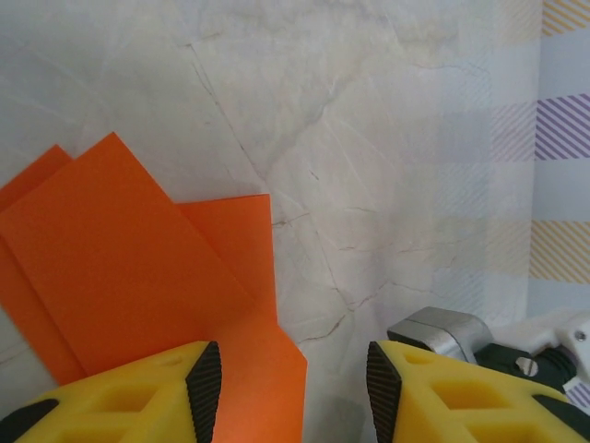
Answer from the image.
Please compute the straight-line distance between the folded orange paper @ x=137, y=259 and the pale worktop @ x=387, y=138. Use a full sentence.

distance from the folded orange paper @ x=137, y=259 to the pale worktop @ x=387, y=138 is roughly 12.9 cm

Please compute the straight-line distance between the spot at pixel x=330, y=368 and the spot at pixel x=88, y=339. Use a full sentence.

distance from the spot at pixel x=330, y=368 to the spot at pixel x=88, y=339 is roughly 9.7 cm

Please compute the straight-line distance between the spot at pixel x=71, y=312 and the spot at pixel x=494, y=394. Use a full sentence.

distance from the spot at pixel x=71, y=312 to the spot at pixel x=494, y=394 is roughly 8.2 cm

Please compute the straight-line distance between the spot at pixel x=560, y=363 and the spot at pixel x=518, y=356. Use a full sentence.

distance from the spot at pixel x=560, y=363 to the spot at pixel x=518, y=356 is roughly 1.4 cm

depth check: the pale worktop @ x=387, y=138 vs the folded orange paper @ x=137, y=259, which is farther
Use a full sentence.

Of the pale worktop @ x=387, y=138 and the folded orange paper @ x=137, y=259, the more remote from the camera is the pale worktop.

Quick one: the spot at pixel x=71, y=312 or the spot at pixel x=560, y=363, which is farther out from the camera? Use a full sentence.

Of the spot at pixel x=560, y=363 and the spot at pixel x=71, y=312, the more distant from the viewpoint is the spot at pixel x=560, y=363.

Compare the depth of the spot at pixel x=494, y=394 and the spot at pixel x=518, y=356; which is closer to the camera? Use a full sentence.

Comparing how far the spot at pixel x=494, y=394 and the spot at pixel x=518, y=356 are from the camera, the nearer is the spot at pixel x=494, y=394.

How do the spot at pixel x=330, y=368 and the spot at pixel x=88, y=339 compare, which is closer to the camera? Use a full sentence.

Out of the spot at pixel x=330, y=368 and the spot at pixel x=88, y=339, closest to the camera is the spot at pixel x=88, y=339.

